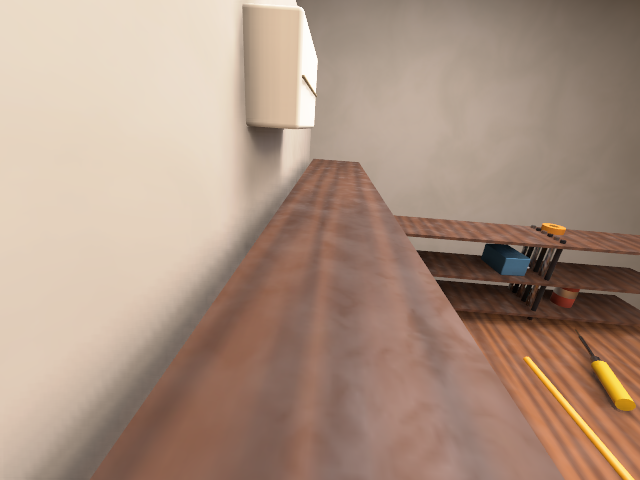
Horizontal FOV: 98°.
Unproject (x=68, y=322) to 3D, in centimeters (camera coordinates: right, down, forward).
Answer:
(-11.7, 3.8, 13.0)

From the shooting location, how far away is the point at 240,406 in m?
0.144

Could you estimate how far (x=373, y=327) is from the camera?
0.684 ft

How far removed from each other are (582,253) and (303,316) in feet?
9.508

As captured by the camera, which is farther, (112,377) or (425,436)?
(112,377)

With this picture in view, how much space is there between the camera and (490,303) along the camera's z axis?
1.051m

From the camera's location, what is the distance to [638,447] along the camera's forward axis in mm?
643

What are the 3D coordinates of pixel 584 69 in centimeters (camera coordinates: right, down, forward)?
(166.7, -107.5, 175.4)

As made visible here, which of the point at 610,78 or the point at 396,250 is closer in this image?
the point at 396,250

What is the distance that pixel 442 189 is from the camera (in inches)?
81.94

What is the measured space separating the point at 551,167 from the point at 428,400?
249.7 cm

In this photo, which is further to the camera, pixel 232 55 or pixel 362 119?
pixel 362 119

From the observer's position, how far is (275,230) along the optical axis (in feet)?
1.251

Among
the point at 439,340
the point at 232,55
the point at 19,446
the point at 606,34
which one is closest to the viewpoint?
the point at 19,446

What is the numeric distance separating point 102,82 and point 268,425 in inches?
7.37

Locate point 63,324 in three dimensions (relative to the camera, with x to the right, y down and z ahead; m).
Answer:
(-0.117, 0.039, 0.127)

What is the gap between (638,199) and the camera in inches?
80.08

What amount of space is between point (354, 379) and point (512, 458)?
0.262ft

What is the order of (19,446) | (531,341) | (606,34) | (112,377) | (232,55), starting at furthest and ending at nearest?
(606,34), (531,341), (232,55), (112,377), (19,446)

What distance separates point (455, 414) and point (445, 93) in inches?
84.31

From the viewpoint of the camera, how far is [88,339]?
14.2 centimetres

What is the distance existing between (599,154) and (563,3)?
0.992 metres

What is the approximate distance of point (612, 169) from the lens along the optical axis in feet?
6.452
